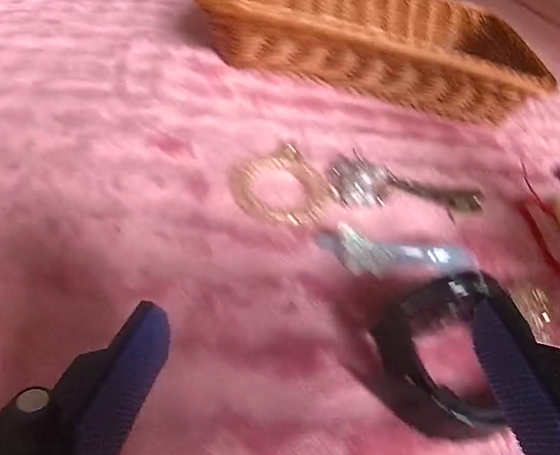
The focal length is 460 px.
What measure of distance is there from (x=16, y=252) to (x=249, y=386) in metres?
0.113

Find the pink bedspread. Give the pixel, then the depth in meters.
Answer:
(26, 140), 0.230 meters

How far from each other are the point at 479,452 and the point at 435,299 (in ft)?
0.204

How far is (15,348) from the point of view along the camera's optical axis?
5.70 inches

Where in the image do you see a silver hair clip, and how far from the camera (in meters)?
[391, 255], 0.215 meters

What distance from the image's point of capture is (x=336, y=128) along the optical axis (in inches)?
11.67

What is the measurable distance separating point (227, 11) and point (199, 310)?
0.203 metres

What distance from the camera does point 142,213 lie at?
20.7 centimetres

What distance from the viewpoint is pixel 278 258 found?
0.665 feet

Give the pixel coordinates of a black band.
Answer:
(428, 356)

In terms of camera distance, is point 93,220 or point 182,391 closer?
point 182,391

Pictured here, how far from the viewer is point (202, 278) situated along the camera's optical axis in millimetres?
186

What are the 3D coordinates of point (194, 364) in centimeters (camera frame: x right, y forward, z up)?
(-3.1, 15.7, -4.9)

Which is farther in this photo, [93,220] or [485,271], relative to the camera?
[485,271]

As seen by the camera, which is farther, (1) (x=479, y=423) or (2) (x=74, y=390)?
(1) (x=479, y=423)

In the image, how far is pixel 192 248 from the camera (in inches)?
7.77

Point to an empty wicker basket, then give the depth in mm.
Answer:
(368, 39), 280 mm

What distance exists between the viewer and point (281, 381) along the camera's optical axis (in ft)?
0.518

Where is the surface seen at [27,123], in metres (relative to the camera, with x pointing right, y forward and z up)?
(-0.153, 0.241, 0.058)

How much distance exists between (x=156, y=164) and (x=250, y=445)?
0.495 ft

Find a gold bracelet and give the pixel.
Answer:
(275,188)

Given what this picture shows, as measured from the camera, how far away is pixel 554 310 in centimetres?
20.4
